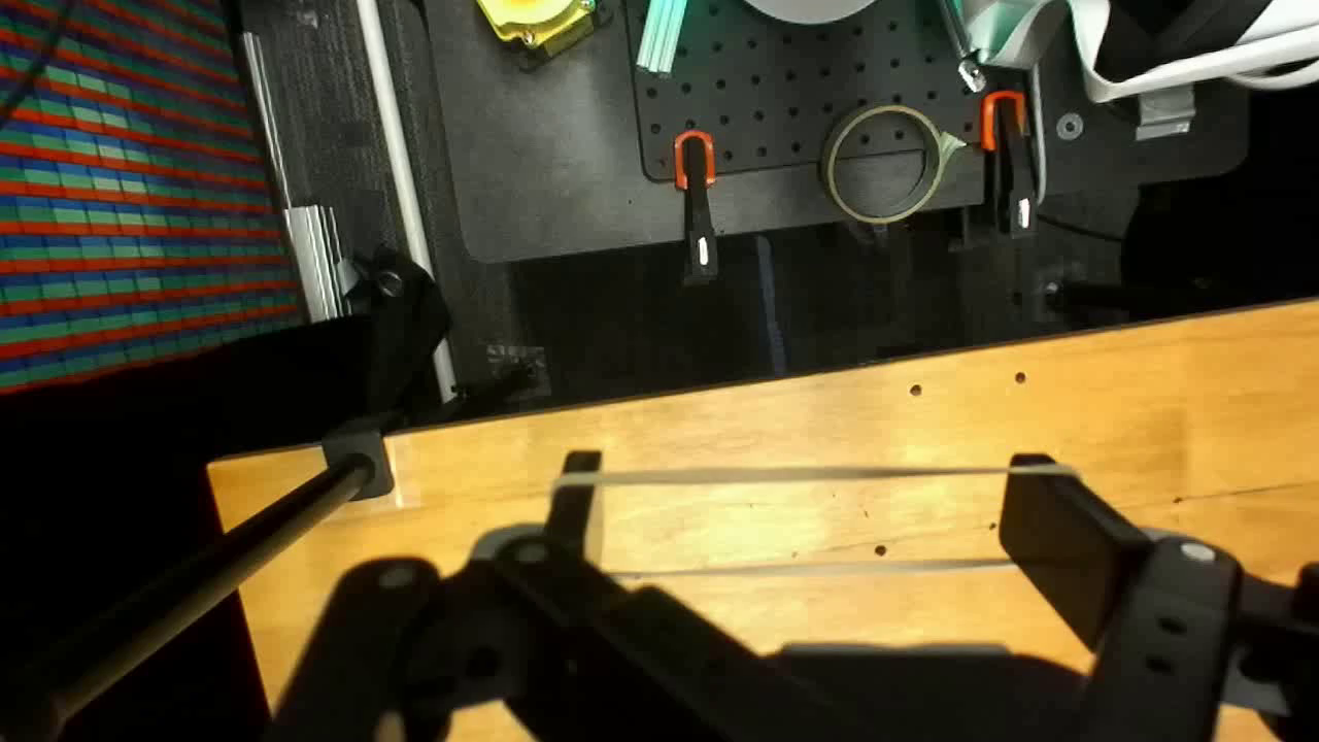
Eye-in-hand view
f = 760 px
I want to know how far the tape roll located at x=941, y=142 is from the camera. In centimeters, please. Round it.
Its depth is about 56 cm.
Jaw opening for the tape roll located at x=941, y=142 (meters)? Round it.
0.09 m, roughly.
